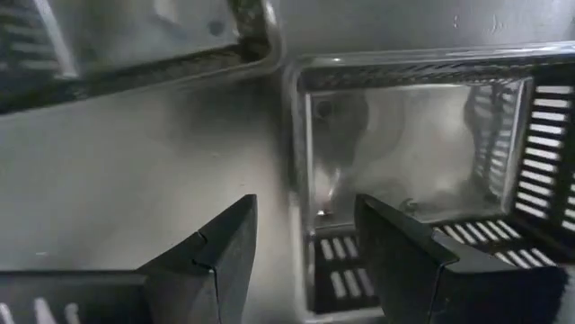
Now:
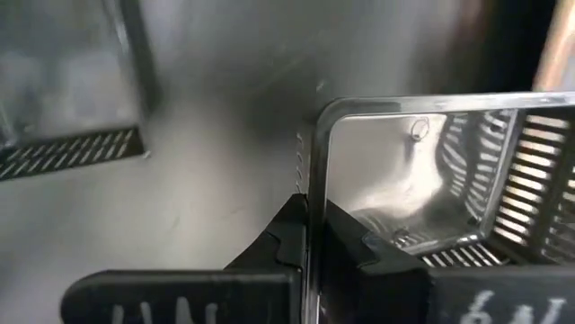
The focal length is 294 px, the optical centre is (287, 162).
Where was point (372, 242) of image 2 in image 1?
on the gripper
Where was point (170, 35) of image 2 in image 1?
out of view
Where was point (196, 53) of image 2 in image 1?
out of view
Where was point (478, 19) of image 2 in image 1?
out of view
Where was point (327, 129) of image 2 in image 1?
moved
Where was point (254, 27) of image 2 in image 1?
out of view
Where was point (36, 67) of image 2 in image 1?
out of view
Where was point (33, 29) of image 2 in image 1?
out of view
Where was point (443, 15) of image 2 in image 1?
out of view
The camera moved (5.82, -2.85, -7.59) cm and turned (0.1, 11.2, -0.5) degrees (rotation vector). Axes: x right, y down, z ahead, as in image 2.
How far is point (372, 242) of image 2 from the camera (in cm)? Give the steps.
Match in image 1: it moves with the camera, so can't triangulate
Estimated depth ≈ 6.8 cm
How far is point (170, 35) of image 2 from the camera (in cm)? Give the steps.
Match in image 1: out of view, so can't triangulate
Estimated depth ≈ 20.9 cm
